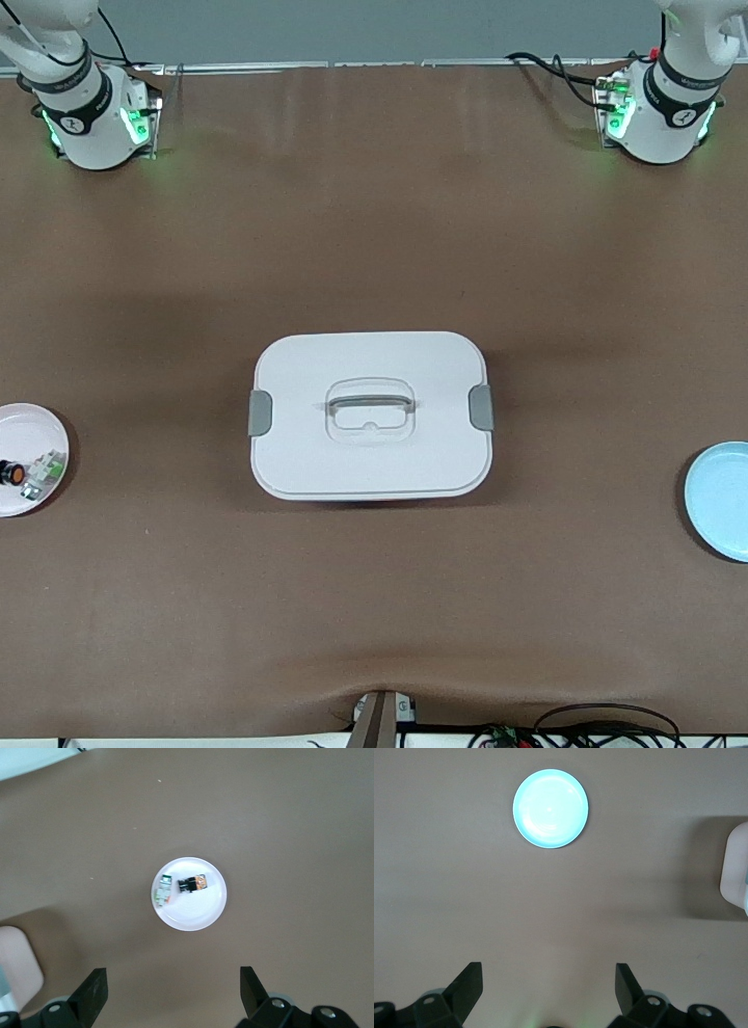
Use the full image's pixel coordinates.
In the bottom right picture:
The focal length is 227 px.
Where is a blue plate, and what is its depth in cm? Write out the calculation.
Position in the image: (550, 808)
Opposite edges: (523, 836), (578, 781)
Span in pixels = sqrt((578 - 523)^2 + (836 - 781)^2) = 78 px
Real span: about 18.6 cm
Distance = focal length * real span / span in pixels = 227 * 18.6 / 78 = 54.1 cm
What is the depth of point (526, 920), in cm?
62.8
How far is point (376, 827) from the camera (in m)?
0.616
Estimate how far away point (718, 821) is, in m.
0.538
